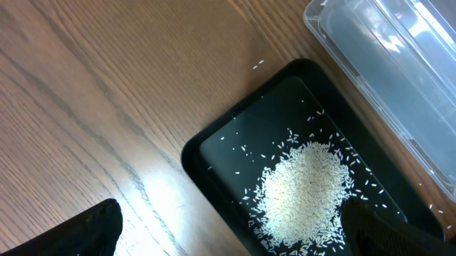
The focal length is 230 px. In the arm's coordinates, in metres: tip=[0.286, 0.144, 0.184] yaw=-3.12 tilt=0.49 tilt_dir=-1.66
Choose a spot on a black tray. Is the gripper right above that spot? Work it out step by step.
Black tray: pixel (300, 92)
Spot straight below the gripper: (219, 161)
Gap right in the image ≈ 0.100 m
Gap up in the image ≈ 0.087 m
Image right, in the arm's axes = (cos(yaw), sin(yaw)) = (cos(-3.12), sin(-3.12)) = (-1.000, -0.022)
Image up, in the arm's axes = (-sin(yaw), cos(yaw)) = (0.022, -1.000)
Move = gap right × image right + gap up × image up = 0.100 × (-1.000, -0.022) + 0.087 × (0.022, -1.000) = (-0.098, -0.089) m
Goal = tip + move = (0.286, 0.144) + (-0.098, -0.089) = (0.188, 0.055) m
Length of the move = √((-0.098)² + (-0.089)²) = 0.132 m
Lined up (within 0.02 m)? 0.132 ≥ 0.02, so no
